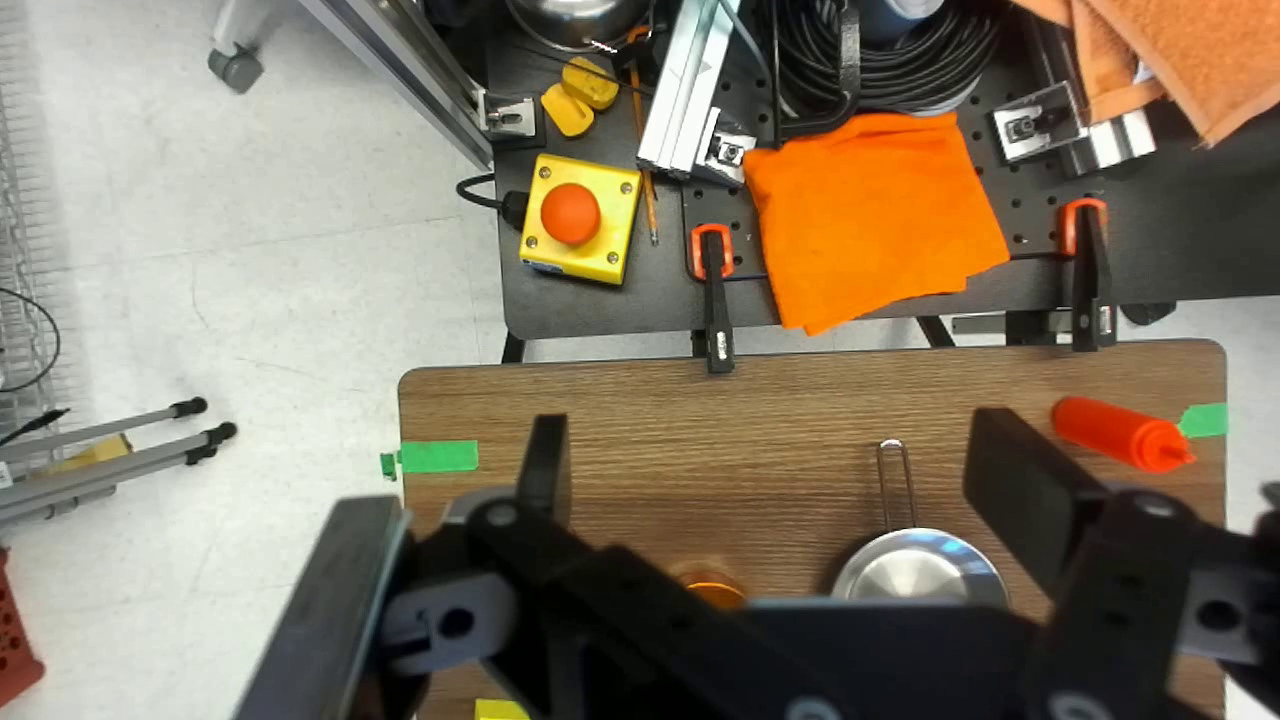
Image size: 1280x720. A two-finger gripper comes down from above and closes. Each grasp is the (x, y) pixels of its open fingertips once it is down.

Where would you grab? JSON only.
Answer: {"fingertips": [[522, 208], [645, 235]]}

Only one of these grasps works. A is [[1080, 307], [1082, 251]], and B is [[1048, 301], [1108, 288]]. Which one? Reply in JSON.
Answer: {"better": "B", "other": "too_narrow"}

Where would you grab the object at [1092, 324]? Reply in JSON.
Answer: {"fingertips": [[1042, 283], [1118, 283]]}

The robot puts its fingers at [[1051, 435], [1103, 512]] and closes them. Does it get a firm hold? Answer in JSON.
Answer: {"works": false, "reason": "misses"}

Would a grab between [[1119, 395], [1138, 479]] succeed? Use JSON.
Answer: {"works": true}

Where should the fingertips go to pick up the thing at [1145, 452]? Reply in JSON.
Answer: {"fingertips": [[1111, 474], [1141, 398]]}

